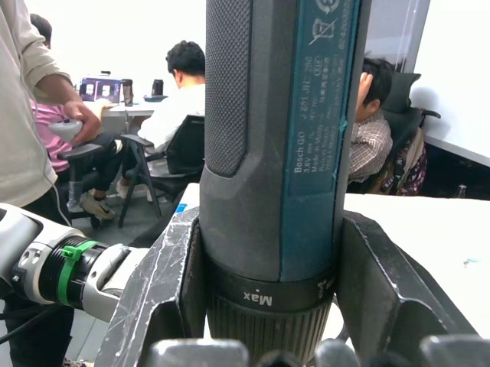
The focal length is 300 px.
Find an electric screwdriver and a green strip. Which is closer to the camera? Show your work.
Electric screwdriver: at (285, 57), depth ≈ 5.6 cm
Green strip: at (72, 252), depth ≈ 22.2 cm
Compare the depths: 5.6 < 22.2
Closer: electric screwdriver
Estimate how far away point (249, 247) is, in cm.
6.9
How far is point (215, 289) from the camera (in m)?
0.079
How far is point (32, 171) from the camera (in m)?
0.619
